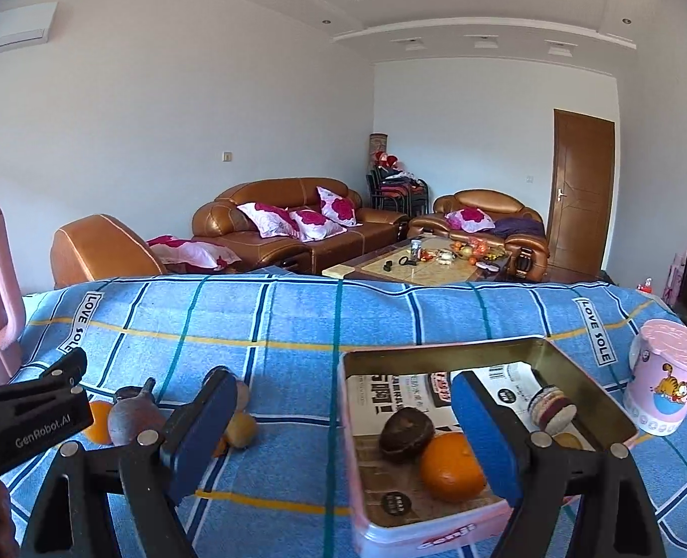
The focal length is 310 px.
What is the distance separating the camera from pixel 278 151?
2.88 m

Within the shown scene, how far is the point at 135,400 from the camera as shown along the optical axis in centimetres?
16.6

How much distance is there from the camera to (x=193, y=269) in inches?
49.51

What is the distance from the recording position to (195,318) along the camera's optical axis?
0.961 feet

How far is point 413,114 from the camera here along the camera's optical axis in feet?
12.64

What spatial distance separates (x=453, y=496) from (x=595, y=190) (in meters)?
4.32

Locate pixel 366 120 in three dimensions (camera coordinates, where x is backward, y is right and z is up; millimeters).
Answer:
(-4008, 331, 2271)

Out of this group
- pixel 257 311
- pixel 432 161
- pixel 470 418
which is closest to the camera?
pixel 470 418

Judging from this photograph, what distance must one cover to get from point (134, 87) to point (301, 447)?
2.53m

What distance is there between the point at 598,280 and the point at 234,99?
14.965ft

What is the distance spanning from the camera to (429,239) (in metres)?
2.33

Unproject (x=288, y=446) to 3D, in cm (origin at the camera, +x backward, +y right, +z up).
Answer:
(-19.1, -3.8, -11.7)

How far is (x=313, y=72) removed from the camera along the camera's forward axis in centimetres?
299.6

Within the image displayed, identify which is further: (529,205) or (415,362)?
(529,205)

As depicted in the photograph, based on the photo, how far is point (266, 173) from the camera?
2820 mm

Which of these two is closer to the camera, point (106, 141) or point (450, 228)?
point (106, 141)

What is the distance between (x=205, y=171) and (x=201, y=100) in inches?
24.72

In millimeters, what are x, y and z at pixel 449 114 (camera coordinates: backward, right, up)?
(-3599, 1442, 2245)

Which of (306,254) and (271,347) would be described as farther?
(306,254)

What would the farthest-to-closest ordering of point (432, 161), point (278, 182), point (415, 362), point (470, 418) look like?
1. point (432, 161)
2. point (278, 182)
3. point (415, 362)
4. point (470, 418)

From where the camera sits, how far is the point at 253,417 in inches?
7.85

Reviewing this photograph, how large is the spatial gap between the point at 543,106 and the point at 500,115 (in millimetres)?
650

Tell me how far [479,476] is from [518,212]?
12.054 ft
